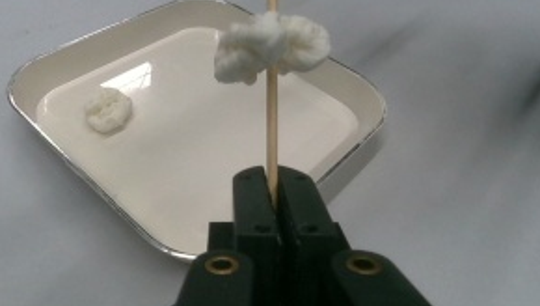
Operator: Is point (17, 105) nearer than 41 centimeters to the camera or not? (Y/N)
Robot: Y.
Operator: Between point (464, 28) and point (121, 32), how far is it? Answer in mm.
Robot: 258 millimeters.
